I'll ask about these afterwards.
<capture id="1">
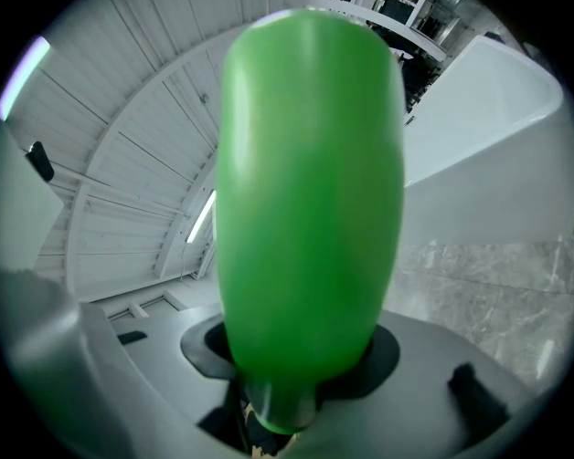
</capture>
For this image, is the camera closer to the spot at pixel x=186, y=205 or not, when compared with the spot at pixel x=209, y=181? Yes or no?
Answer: yes
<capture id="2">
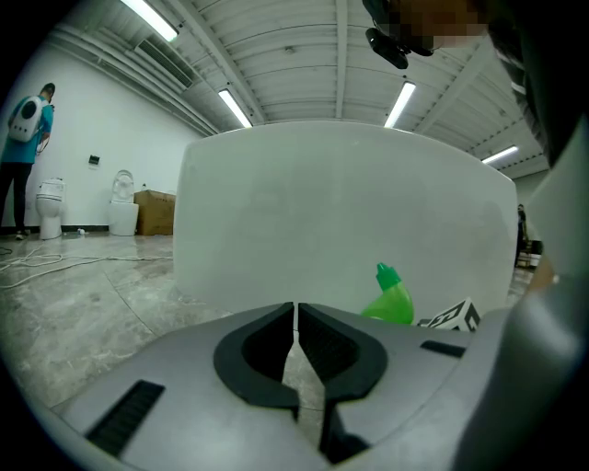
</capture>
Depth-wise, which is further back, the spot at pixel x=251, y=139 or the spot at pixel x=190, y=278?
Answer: the spot at pixel x=190, y=278
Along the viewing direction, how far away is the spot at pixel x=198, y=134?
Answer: 2.74 meters
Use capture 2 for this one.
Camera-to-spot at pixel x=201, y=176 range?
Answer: 0.38 meters
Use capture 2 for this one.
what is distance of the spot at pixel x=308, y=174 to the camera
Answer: 0.32 meters
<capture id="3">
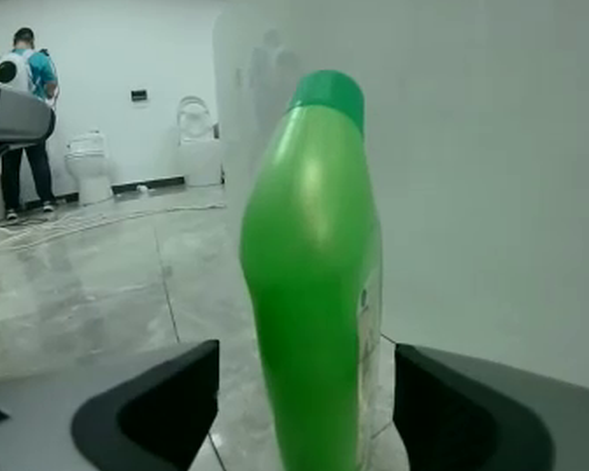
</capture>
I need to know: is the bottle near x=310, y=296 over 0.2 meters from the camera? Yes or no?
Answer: no
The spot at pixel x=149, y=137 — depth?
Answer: 2.73 meters
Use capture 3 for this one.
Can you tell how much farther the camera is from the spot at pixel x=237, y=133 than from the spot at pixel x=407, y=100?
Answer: 0.34 meters
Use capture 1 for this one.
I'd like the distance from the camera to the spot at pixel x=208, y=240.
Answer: 3.52 meters
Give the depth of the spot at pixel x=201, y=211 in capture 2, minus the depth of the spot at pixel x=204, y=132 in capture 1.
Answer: -1.46 meters
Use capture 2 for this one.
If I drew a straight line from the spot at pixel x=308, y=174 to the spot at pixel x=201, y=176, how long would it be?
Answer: 0.35 meters
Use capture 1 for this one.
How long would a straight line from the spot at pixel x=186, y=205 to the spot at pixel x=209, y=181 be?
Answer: 0.79 meters
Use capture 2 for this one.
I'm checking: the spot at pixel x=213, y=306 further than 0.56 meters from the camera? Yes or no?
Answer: no
